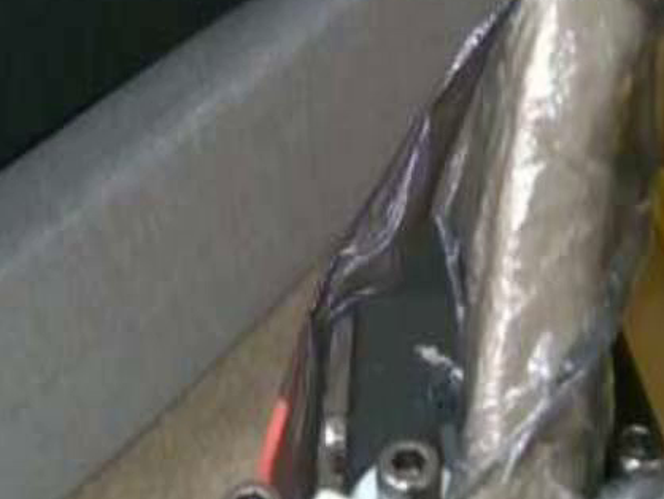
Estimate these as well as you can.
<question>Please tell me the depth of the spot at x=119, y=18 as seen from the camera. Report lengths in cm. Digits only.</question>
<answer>36</answer>
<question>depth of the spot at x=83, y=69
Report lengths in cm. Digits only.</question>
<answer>36</answer>
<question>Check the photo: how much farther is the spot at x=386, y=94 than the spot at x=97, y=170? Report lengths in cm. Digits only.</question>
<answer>9</answer>
